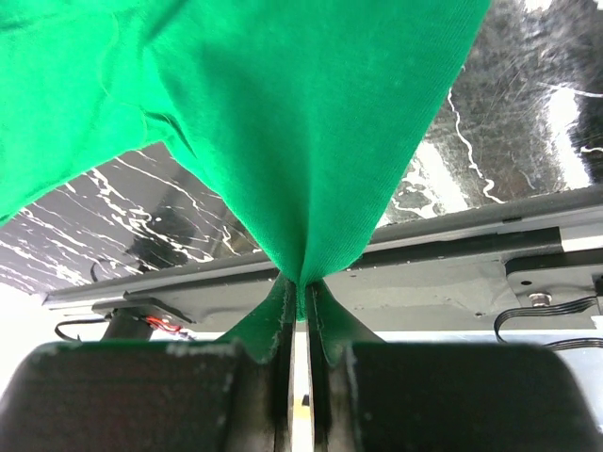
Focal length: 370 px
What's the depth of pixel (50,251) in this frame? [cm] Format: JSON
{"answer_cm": 43.0}
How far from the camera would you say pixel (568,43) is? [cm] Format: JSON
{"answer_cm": 12.2}
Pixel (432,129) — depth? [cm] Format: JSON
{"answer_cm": 16.3}
